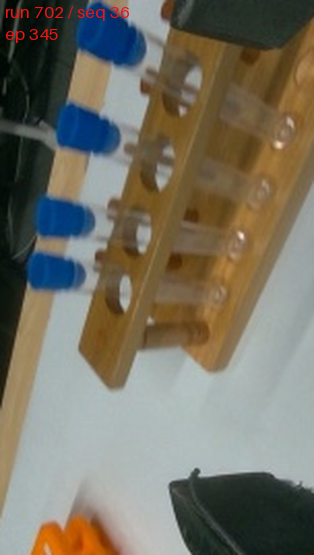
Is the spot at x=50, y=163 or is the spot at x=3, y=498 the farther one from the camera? The spot at x=50, y=163.
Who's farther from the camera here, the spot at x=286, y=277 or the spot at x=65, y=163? The spot at x=65, y=163.
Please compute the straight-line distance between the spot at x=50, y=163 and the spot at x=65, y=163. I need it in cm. 139.5 centimeters.
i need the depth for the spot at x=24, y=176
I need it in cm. 195.8 centimeters.
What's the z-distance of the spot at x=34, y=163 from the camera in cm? 188.0 centimeters.
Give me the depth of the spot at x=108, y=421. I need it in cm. 36.4 centimeters.
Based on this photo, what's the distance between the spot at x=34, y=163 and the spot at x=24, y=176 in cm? 10.7 centimeters.
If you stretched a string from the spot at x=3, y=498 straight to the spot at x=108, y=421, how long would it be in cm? 32.9 centimeters.
